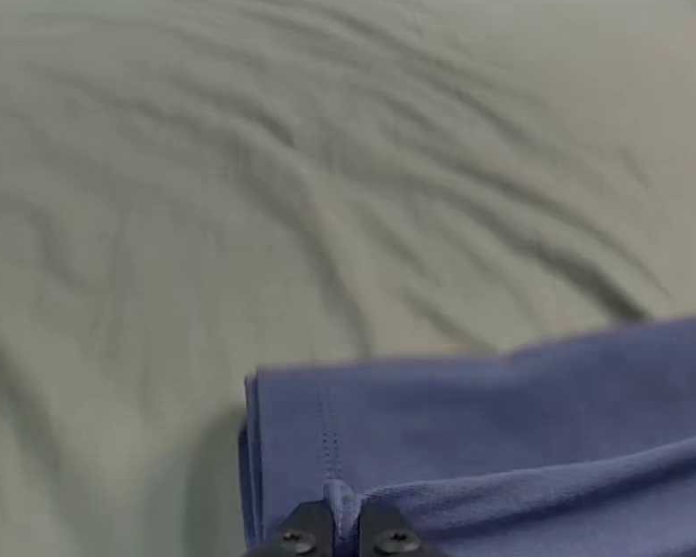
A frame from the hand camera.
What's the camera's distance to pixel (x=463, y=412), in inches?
about 6.4 inches
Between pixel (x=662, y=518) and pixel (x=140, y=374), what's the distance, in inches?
about 8.1 inches
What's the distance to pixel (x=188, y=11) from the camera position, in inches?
about 16.2 inches
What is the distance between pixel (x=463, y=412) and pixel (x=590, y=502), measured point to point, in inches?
about 2.1 inches
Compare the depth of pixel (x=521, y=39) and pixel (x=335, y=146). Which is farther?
pixel (x=521, y=39)
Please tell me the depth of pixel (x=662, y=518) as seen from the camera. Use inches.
about 5.6 inches
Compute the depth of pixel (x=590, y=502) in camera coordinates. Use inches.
about 5.7 inches
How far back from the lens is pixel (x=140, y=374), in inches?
about 7.4 inches
